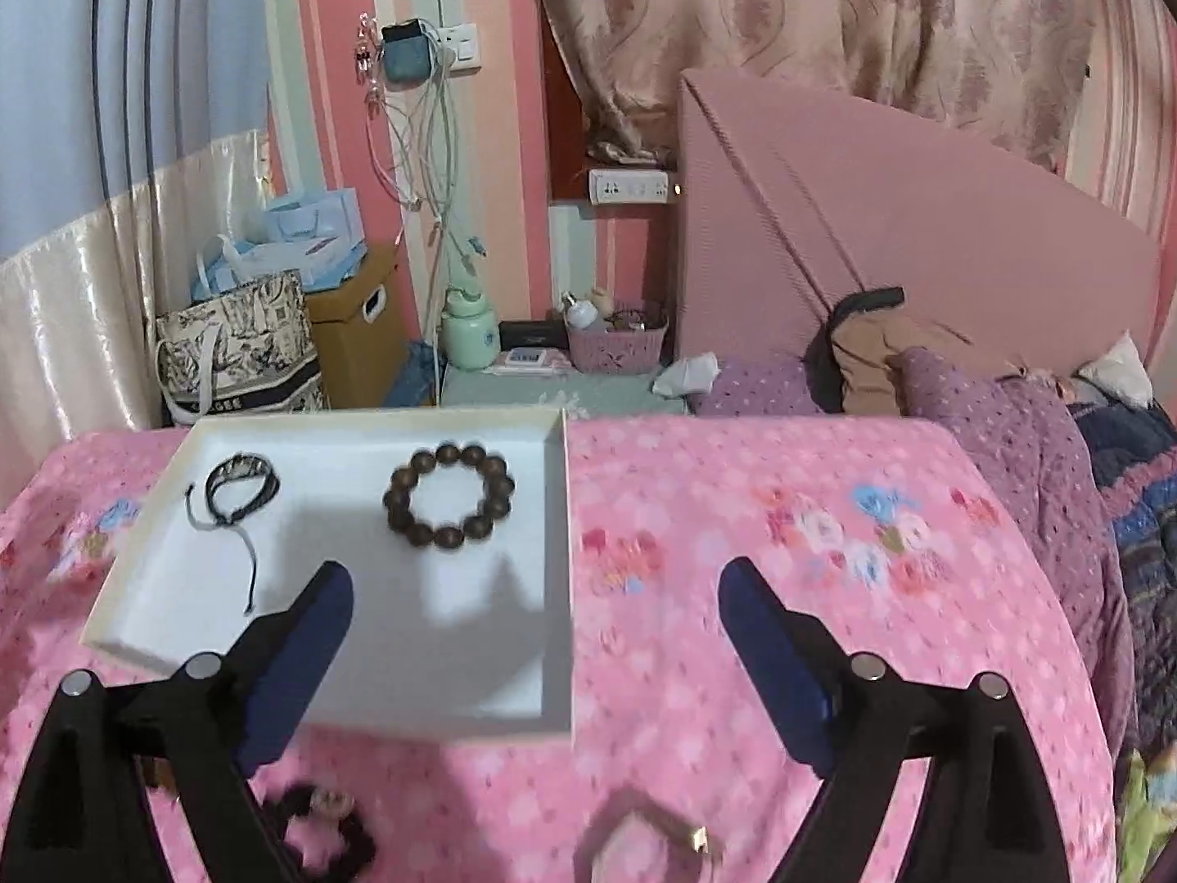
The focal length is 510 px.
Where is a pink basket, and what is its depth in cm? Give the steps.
Position in the image: (597, 351)
Edge pixels: (570, 353), (660, 347)
Span in pixels = sqrt((660 - 570)^2 + (353 - 347)^2) = 90 px
True span: about 17.4 cm
Depth = focal length * true span / span in pixels = 510 * 17.4 / 90 = 98.6 cm
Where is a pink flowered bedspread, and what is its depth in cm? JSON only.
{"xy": [874, 528], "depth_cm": 29.5}
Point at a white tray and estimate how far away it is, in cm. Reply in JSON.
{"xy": [456, 646], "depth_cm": 26.6}
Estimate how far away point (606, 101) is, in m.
0.723
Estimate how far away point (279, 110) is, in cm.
76.0
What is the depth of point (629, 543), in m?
0.314
